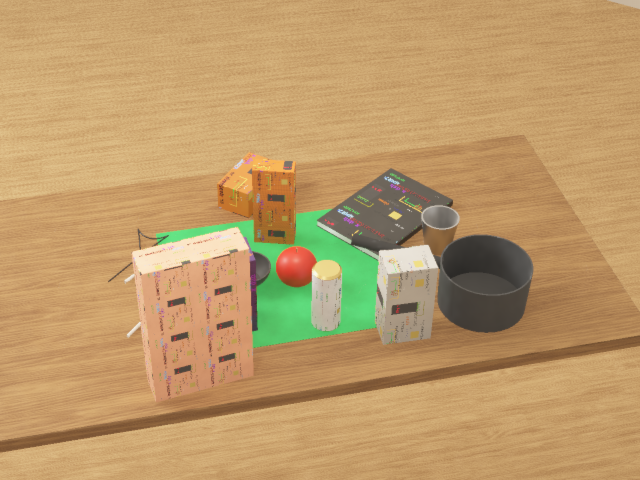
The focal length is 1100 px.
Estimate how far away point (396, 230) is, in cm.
221.5
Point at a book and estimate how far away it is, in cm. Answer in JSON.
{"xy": [383, 211], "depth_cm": 226.2}
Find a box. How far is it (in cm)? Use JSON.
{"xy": [274, 201], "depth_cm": 213.2}
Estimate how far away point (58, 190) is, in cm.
355.3
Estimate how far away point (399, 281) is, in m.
1.895
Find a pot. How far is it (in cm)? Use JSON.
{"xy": [477, 274], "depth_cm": 213.4}
